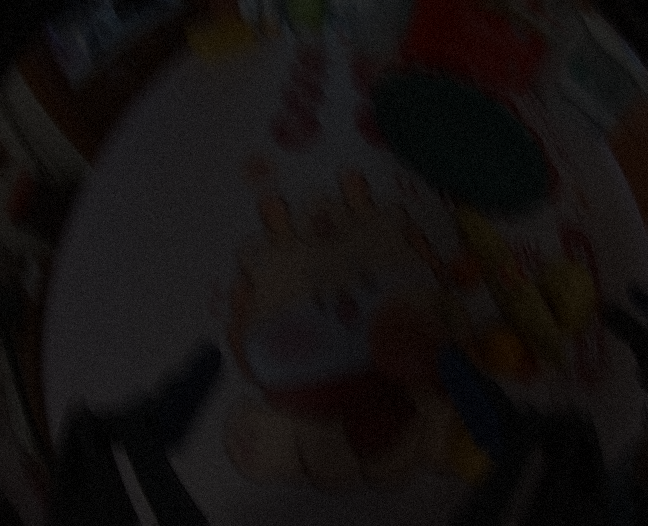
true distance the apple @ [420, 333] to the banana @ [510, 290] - 9.4 centimetres
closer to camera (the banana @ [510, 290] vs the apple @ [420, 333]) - The apple
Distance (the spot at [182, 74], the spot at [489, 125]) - 50.3 centimetres
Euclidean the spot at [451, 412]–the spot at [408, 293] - 11.2 centimetres
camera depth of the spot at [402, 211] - 22.1 centimetres
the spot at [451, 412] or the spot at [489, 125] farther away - The spot at [489, 125]
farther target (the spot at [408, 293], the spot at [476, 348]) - The spot at [476, 348]
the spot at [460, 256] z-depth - 18.8 centimetres
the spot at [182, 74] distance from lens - 32.3 centimetres
